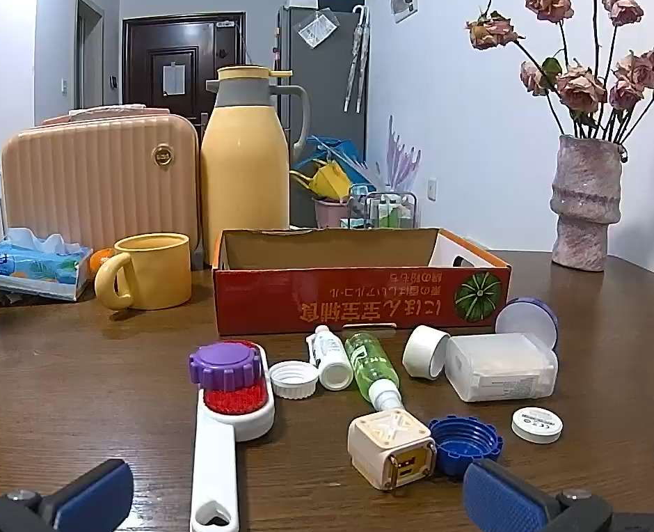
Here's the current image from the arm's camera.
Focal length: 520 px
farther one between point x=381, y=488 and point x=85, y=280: point x=85, y=280
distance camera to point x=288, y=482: 30.7 cm
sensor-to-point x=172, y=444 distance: 34.1 cm
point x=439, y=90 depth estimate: 213.5 cm
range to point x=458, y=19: 186.5 cm
